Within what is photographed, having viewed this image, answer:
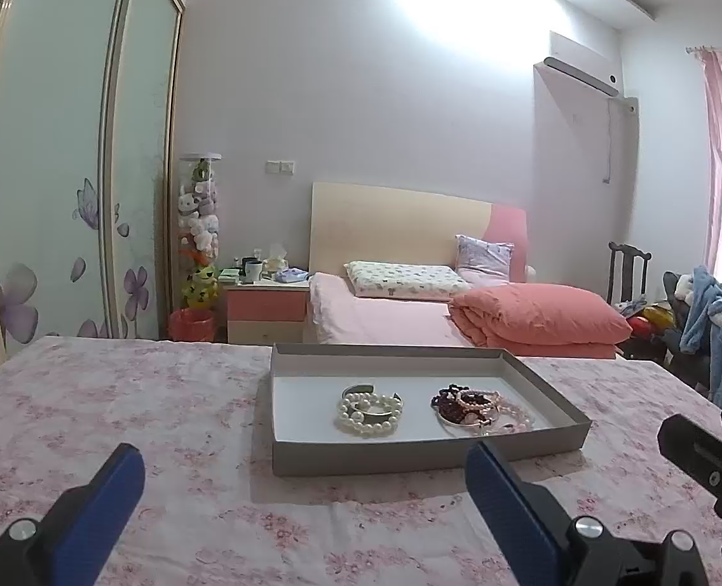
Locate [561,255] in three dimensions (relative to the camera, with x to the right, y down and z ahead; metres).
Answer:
(1.570, -0.326, 2.761)

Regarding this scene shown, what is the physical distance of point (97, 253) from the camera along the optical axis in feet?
4.299

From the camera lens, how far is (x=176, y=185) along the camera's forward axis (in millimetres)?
2104

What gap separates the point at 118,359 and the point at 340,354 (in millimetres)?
298

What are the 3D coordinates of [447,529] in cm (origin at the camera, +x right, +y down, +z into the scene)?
(6.9, 17.0, 24.4)

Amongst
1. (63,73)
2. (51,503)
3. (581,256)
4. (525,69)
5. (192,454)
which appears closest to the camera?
(51,503)

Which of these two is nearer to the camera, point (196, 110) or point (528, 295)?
point (528, 295)

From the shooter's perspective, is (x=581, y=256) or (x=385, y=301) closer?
(x=385, y=301)

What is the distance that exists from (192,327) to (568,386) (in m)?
1.858

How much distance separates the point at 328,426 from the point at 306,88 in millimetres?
2319

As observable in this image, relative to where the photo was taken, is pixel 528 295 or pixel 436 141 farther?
pixel 436 141

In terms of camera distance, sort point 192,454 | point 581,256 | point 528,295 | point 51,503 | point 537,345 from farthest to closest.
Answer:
1. point 581,256
2. point 528,295
3. point 537,345
4. point 192,454
5. point 51,503

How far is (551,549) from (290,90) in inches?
99.40

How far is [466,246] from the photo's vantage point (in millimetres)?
2421

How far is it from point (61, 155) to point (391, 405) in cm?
131.4

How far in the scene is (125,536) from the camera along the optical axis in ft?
0.611

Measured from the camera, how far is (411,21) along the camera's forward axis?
7.163 ft

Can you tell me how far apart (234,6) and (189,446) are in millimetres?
2693

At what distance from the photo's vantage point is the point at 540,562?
0.063m

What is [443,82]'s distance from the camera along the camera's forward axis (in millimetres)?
2324

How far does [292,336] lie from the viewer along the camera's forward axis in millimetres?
2141

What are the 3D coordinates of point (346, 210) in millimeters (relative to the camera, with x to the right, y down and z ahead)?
(-83, -503, 2345)

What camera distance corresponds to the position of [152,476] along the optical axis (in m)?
0.252
